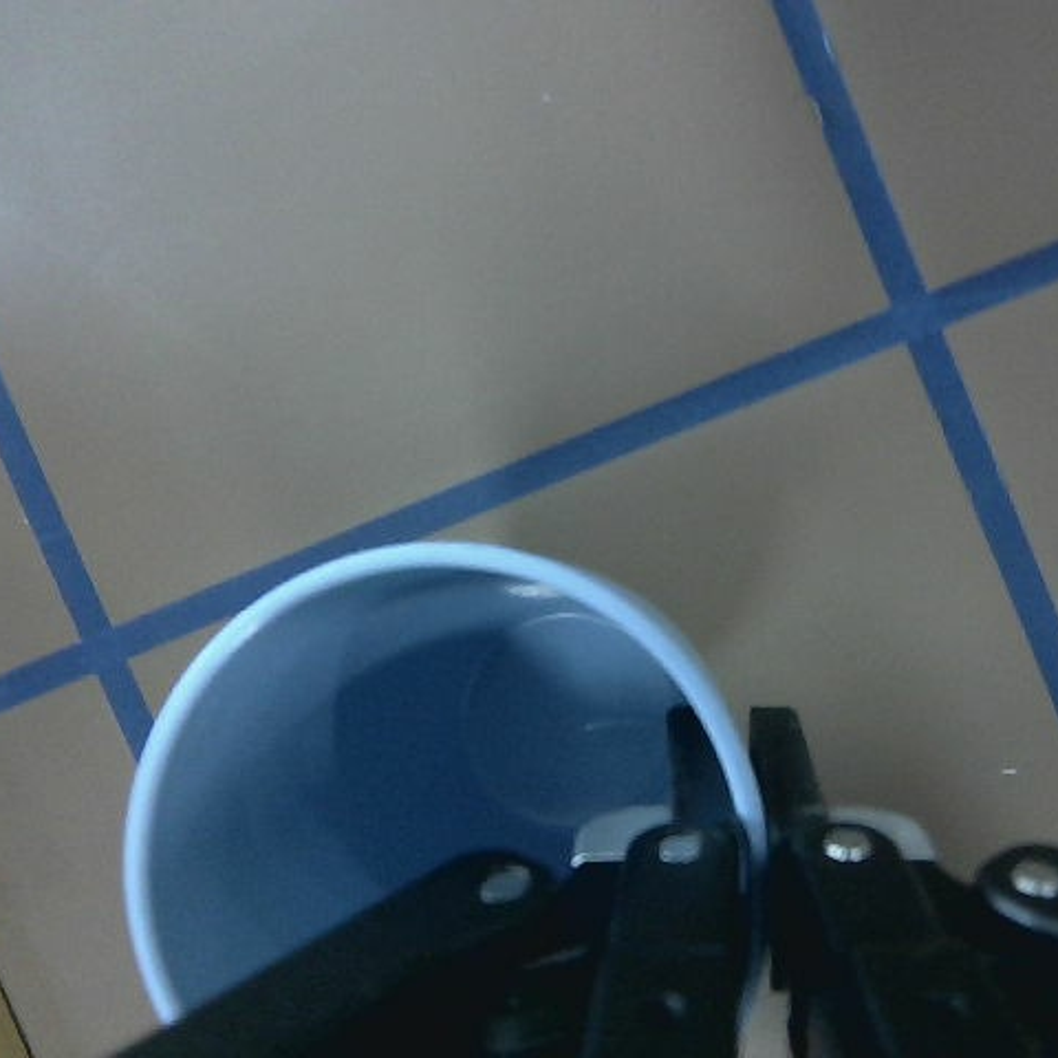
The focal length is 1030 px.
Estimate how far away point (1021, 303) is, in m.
0.266
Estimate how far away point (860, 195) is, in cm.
26.6
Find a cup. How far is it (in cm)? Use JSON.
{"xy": [413, 706], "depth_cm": 20.4}
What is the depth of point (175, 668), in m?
0.289
